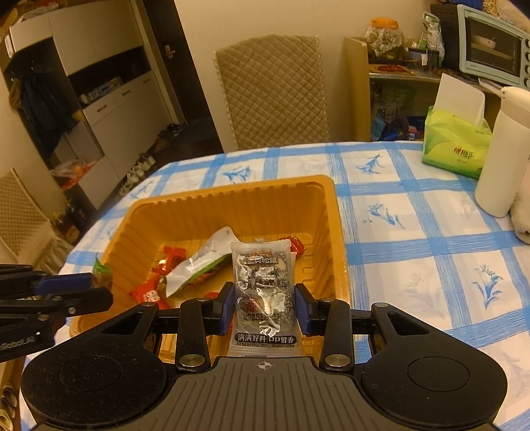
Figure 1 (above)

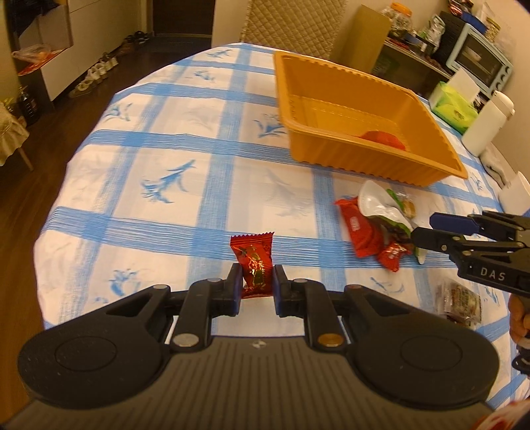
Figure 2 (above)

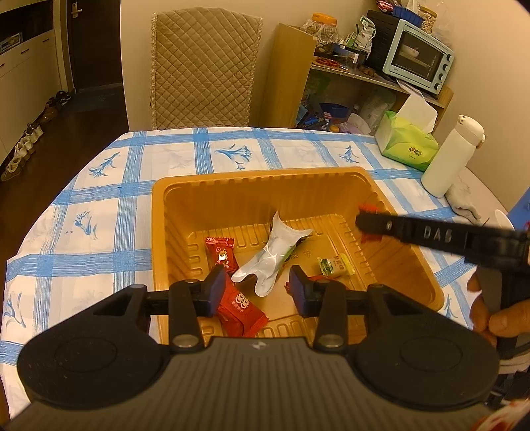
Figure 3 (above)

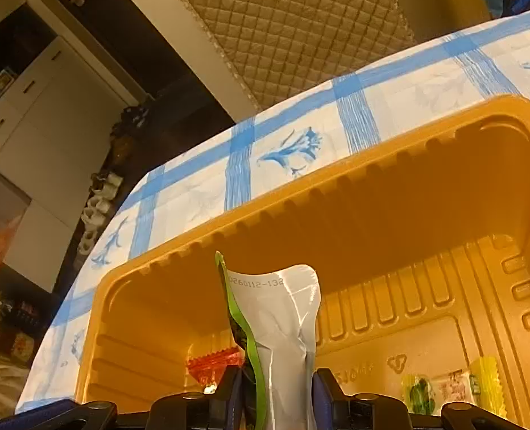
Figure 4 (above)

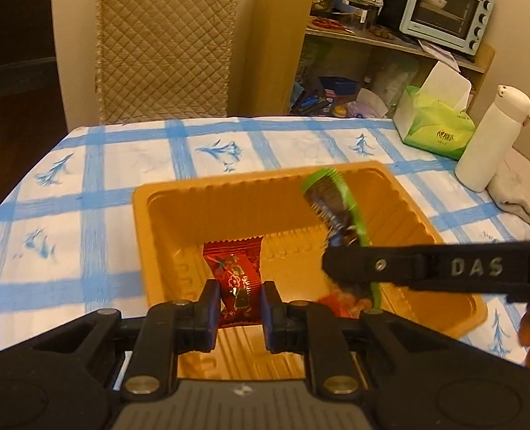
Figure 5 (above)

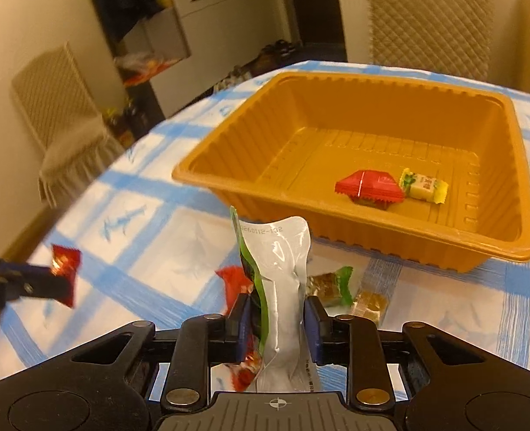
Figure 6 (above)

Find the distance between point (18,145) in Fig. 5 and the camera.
58 inches
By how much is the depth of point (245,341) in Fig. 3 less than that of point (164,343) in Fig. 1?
7 inches
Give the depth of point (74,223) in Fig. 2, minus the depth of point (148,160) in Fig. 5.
-8 inches
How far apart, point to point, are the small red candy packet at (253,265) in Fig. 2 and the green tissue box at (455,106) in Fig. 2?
26 inches
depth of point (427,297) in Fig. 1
8 inches
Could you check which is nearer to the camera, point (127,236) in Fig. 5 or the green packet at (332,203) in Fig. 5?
The green packet at (332,203) in Fig. 5
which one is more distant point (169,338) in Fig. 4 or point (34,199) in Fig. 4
Point (34,199) in Fig. 4
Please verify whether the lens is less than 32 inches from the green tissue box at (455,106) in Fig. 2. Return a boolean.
True
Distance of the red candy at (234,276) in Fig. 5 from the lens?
6 inches
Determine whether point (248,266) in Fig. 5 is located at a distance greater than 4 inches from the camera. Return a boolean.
True
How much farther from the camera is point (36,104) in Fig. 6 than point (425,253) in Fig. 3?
46 inches
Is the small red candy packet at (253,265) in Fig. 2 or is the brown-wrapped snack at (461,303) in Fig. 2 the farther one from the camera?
The brown-wrapped snack
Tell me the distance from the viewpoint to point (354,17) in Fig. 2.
37 inches
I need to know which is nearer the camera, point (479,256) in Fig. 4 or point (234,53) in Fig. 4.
Point (479,256) in Fig. 4
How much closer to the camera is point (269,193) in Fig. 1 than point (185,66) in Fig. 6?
72 inches
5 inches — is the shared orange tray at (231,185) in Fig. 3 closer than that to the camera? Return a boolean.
False
